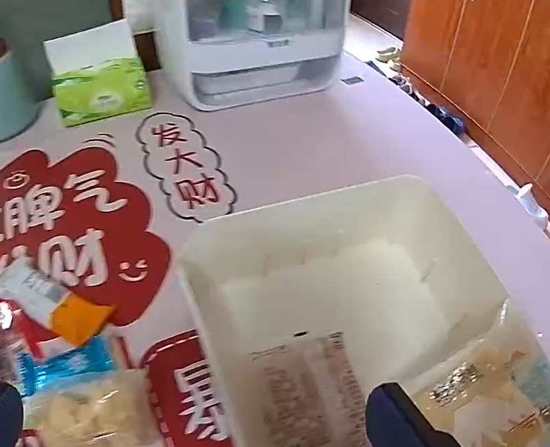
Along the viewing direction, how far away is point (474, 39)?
about 169.0cm

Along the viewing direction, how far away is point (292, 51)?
about 52.7cm

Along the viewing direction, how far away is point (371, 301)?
about 38.0cm

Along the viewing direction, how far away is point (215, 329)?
about 33.9cm

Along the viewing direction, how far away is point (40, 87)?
about 57.4cm

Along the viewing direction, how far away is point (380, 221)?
about 40.2cm

